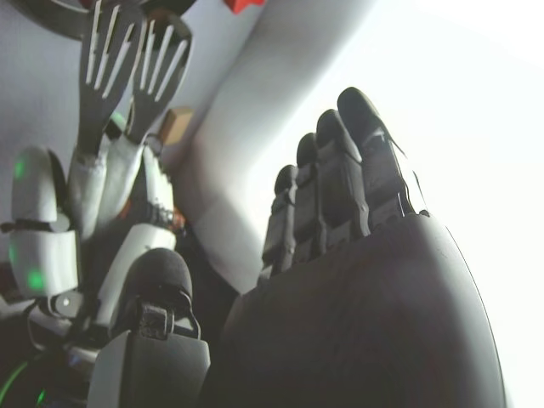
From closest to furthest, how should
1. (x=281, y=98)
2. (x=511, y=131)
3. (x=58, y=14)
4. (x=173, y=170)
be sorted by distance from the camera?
(x=58, y=14) < (x=511, y=131) < (x=281, y=98) < (x=173, y=170)

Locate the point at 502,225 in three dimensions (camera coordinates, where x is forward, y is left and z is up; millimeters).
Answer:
(385, -293, -12)

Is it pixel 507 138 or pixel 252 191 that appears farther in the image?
pixel 252 191

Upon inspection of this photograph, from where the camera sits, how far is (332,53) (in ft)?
1.204

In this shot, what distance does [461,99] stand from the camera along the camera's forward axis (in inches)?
13.50

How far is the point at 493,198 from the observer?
37.5 cm

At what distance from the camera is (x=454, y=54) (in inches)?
12.83

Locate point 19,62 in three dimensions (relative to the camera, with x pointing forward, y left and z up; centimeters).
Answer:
(20.5, 20.6, 11.8)

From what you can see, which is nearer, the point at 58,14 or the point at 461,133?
the point at 58,14

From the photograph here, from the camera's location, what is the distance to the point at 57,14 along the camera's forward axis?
0.185 metres

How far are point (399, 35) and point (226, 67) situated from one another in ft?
0.762

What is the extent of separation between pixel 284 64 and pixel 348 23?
0.096 m

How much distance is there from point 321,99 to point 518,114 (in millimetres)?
242

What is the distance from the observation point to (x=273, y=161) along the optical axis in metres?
0.471

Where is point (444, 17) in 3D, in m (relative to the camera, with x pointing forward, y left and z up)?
(0.312, -0.174, 0.226)

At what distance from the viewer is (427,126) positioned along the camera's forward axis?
0.369 metres

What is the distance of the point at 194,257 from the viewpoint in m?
0.618

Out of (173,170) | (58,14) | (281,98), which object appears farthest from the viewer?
(173,170)

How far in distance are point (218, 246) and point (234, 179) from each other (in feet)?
0.573

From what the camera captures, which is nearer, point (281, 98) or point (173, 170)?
point (281, 98)

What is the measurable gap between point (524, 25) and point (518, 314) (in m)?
0.401

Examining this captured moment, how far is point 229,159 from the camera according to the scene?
497 mm
